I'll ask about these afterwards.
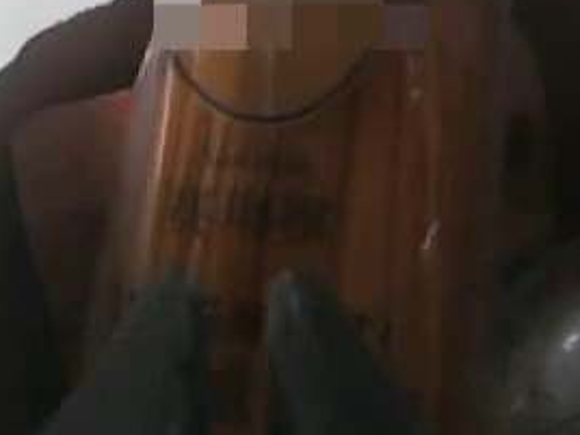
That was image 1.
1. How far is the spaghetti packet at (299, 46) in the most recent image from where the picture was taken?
That's 207 millimetres.
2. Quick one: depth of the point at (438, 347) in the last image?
Somewhere near 222 millimetres.
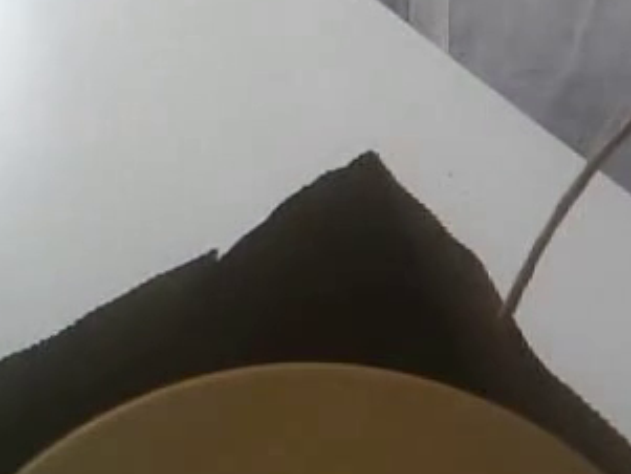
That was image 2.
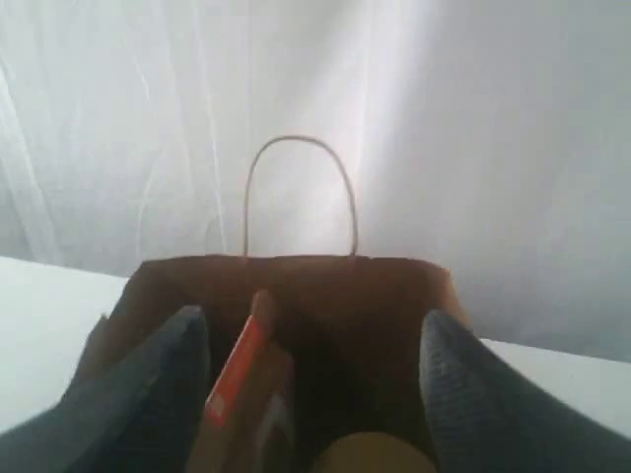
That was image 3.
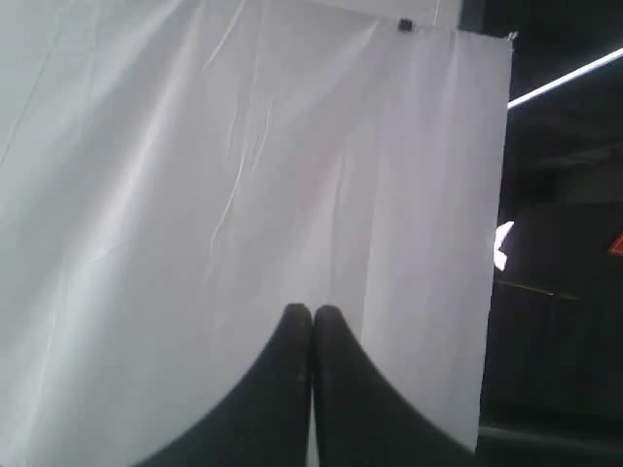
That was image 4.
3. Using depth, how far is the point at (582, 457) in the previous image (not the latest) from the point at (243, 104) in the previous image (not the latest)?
The distance is about 612 millimetres.
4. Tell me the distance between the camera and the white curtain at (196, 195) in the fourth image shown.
Estimated at 610 millimetres.
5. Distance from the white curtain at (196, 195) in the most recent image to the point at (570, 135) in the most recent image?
approx 1114 millimetres
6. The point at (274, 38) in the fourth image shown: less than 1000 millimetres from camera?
yes
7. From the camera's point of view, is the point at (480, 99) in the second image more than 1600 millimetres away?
no
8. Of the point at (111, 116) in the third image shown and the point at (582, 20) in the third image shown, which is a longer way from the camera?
My answer is the point at (111, 116) in the third image shown.
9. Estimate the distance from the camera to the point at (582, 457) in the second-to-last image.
That's 62 millimetres.
